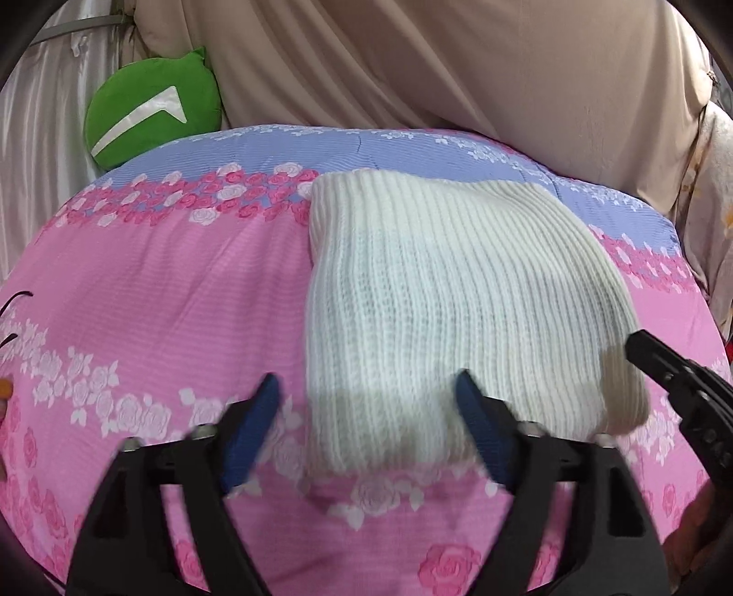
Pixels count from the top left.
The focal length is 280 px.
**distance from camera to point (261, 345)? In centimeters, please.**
17.2

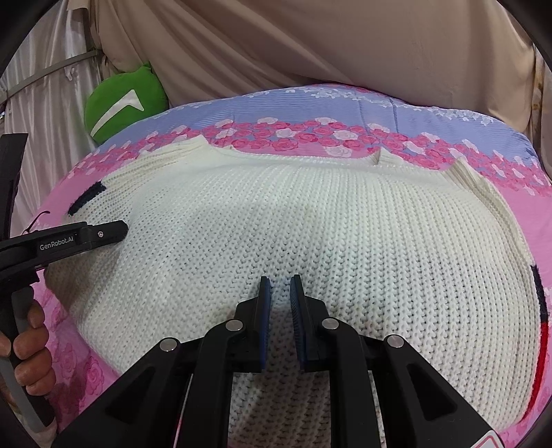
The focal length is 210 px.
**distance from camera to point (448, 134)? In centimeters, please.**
27.0

